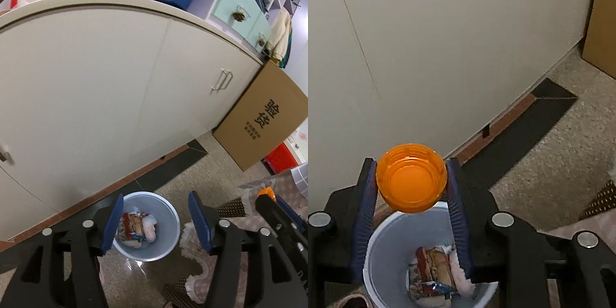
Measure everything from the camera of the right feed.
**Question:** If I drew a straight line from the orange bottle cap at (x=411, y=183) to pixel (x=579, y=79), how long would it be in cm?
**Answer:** 110.3 cm

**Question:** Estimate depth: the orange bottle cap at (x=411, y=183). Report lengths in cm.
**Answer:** 11.2 cm

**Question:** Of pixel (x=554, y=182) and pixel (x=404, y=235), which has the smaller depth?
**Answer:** Pixel (x=404, y=235)

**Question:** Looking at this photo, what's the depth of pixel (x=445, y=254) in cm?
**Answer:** 69.5 cm

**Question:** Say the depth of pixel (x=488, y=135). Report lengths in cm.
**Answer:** 93.2 cm

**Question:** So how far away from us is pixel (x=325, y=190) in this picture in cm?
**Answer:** 55.2 cm

